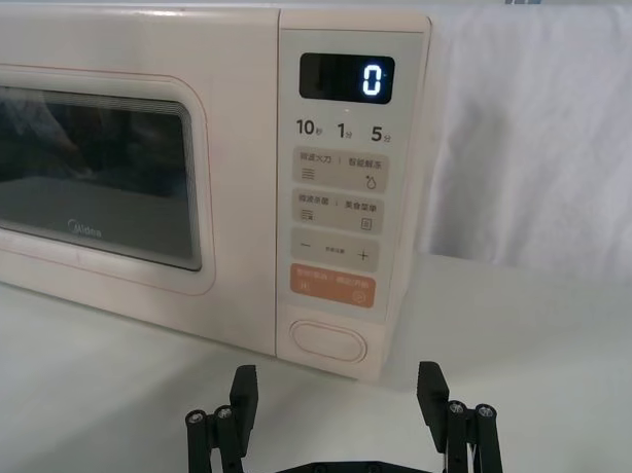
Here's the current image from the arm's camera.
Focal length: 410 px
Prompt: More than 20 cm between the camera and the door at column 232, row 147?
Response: yes

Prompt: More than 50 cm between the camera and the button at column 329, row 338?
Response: no

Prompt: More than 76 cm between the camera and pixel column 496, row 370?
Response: no

